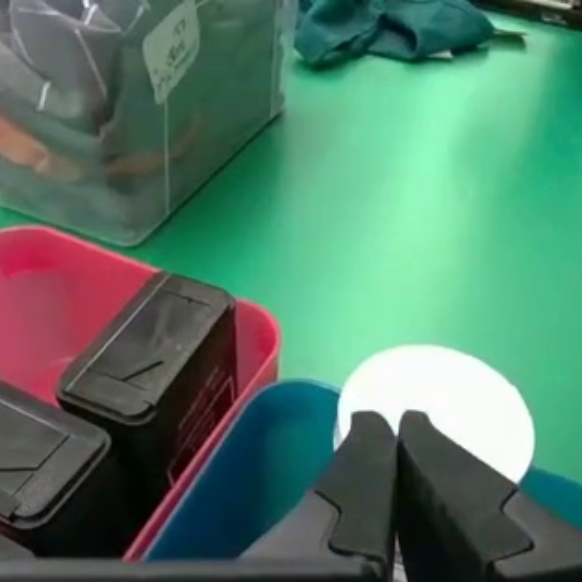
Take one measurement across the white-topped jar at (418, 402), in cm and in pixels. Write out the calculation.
Real size ~ 4.2 cm
Endpoints: (344, 388), (533, 425)
Apparent size = sqrt((533 - 344)**2 + (425 - 388)**2) = 193 px
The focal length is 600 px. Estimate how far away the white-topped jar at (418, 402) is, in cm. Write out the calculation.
Distance = focal length * real size / apparent size = 600 * 4.2 / 193 = 13.1 cm
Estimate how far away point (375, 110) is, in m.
0.482
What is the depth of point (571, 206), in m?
0.408
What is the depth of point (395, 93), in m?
0.507
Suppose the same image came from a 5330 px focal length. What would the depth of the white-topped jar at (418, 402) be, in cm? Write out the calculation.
Distance = focal length * real size / apparent size = 5330 * 4.2 / 193 = 116.0 cm
